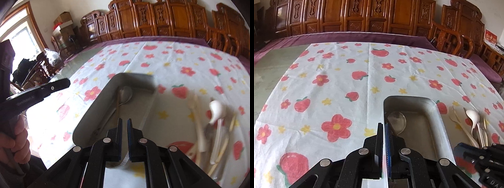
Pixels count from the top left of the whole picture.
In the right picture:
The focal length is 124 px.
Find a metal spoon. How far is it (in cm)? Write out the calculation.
Pixel: (397, 121)
Opposite edges: (393, 111), (401, 132)
Size in pixels = √((401 - 393)² + (132 - 111)²) = 22 px
True size ≈ 5.0 cm
Depth = focal length × true size / size in pixels = 124 × 5.0 / 22 = 28.2 cm
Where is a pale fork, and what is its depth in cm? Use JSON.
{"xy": [453, 115], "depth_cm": 31.8}
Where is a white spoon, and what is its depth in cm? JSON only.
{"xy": [472, 115], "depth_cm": 29.6}
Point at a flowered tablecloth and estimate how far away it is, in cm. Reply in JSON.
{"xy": [336, 84], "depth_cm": 35.0}
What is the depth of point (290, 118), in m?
0.24
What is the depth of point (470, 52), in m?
0.73
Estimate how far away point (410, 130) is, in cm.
27.0
